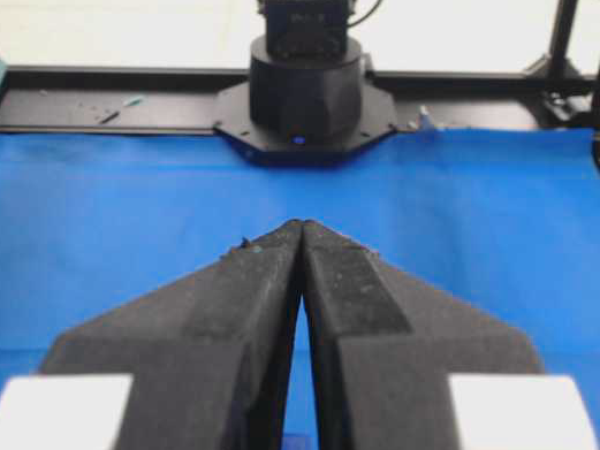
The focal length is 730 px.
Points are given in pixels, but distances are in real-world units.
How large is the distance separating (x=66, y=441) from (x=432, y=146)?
0.71 meters

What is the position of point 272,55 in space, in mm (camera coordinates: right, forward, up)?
(-29, 754, 175)

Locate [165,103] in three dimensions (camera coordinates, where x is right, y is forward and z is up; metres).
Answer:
(-0.164, 0.889, 0.149)

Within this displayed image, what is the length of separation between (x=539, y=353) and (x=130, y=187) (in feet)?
2.17

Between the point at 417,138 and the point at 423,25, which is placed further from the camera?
the point at 423,25

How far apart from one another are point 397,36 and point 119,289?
277.0 centimetres

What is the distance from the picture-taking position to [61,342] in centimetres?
9.4

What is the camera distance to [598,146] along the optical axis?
0.79 meters

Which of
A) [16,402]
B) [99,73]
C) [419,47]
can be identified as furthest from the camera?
[419,47]

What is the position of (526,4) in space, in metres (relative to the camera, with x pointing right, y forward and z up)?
(0.972, 3.126, 0.947)

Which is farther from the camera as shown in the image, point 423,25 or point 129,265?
point 423,25

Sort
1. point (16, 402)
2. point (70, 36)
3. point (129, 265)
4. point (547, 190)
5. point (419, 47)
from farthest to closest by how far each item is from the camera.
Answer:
point (70, 36)
point (419, 47)
point (547, 190)
point (129, 265)
point (16, 402)

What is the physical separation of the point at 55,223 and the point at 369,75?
0.44m

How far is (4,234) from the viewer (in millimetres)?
652

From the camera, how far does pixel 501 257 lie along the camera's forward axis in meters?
0.63

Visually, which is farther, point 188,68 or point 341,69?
point 188,68

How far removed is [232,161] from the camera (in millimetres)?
757

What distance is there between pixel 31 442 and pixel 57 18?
3383 millimetres

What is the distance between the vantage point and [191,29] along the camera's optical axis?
10.067 ft

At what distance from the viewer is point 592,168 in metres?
0.76

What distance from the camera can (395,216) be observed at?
2.240ft

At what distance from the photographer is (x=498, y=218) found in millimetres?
684

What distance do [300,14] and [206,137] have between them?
16.4cm
